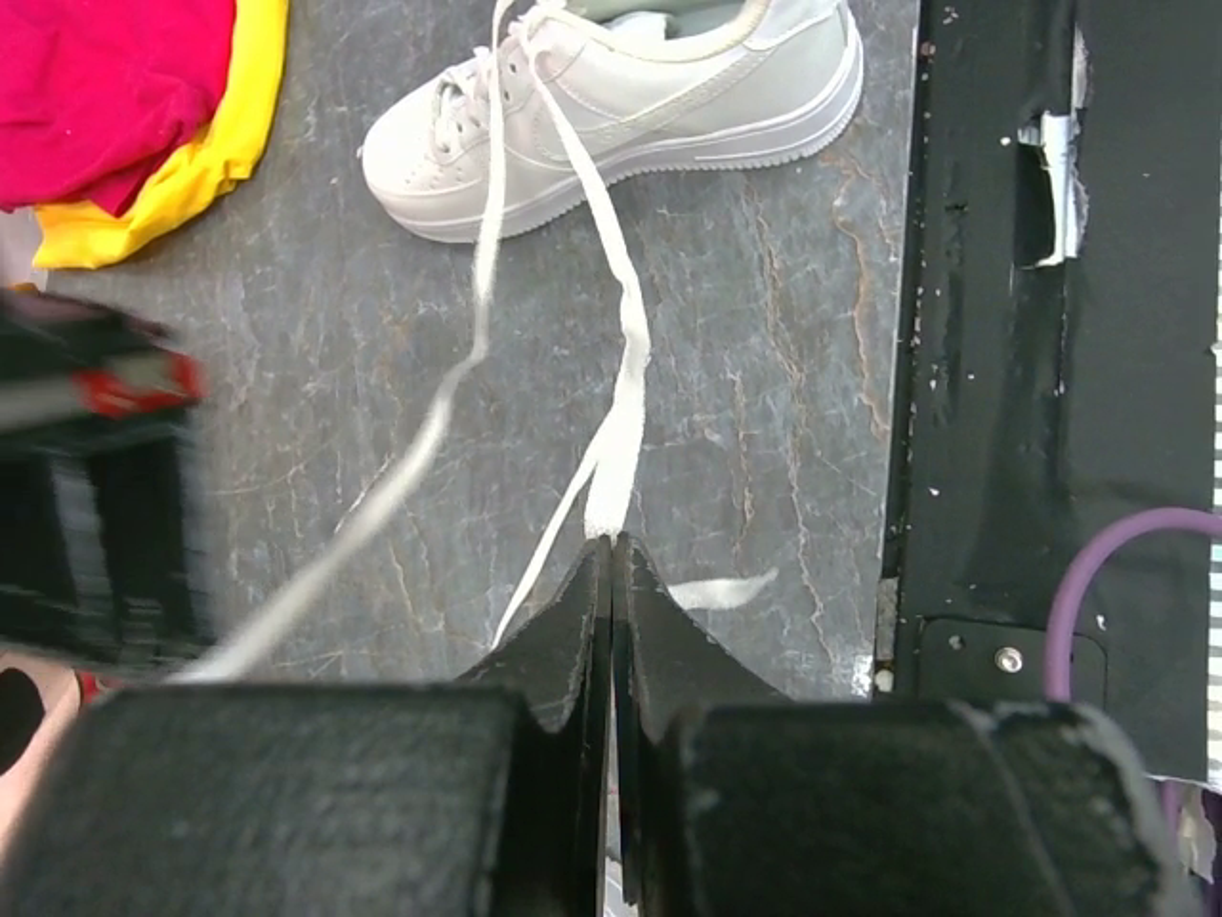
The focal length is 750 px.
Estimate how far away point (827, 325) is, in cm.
36.3
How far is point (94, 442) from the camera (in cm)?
14.4
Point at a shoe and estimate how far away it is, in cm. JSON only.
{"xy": [663, 85], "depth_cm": 31.5}
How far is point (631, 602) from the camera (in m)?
0.110
